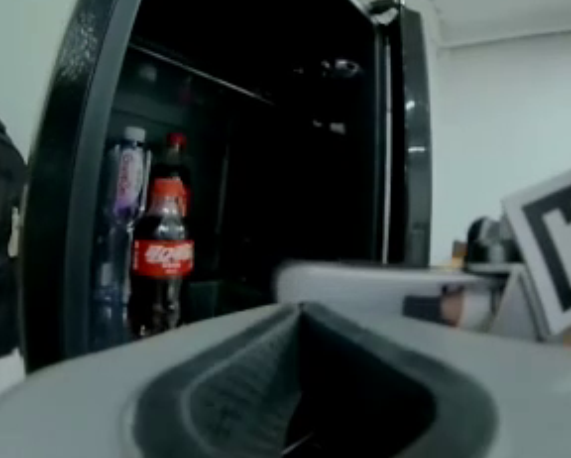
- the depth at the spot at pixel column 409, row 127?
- 35.5 cm.
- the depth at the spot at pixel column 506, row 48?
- 239.6 cm.
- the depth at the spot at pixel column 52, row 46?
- 56.4 cm.
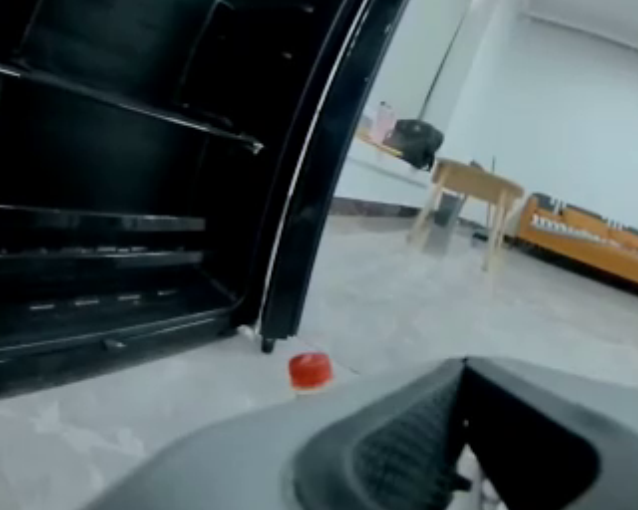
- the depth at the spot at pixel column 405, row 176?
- 191.3 cm.
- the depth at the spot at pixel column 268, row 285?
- 42.1 cm.
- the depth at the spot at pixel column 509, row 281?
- 119.4 cm.
